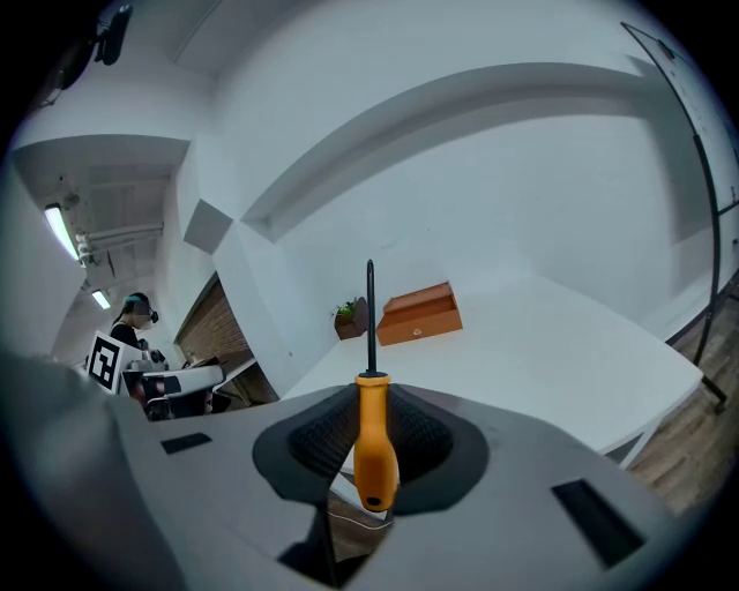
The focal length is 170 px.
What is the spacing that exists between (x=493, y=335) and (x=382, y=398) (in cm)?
37.5

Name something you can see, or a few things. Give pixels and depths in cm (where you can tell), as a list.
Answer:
- container (419, 315)
- screwdriver (373, 416): 10.1 cm

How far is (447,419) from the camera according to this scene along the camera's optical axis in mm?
63

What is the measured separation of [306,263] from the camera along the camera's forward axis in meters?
0.88

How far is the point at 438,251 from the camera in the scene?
2.128ft

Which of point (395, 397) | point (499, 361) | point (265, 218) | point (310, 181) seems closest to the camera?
point (395, 397)

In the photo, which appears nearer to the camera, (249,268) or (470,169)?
(470,169)

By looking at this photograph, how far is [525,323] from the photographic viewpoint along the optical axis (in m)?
0.33

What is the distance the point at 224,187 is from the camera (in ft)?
2.30

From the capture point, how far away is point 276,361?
913 mm

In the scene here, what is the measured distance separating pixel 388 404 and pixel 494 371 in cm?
27.2

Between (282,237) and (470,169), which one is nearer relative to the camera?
(470,169)

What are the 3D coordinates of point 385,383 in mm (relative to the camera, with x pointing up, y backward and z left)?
(-57, -105, -9)

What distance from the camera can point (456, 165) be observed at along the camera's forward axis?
53.4 cm

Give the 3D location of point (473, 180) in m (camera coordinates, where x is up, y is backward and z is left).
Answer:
(0.436, -0.529, -0.389)

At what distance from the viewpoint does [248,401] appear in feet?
6.05

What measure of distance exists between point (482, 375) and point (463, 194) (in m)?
0.62

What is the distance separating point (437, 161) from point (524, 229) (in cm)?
42.6
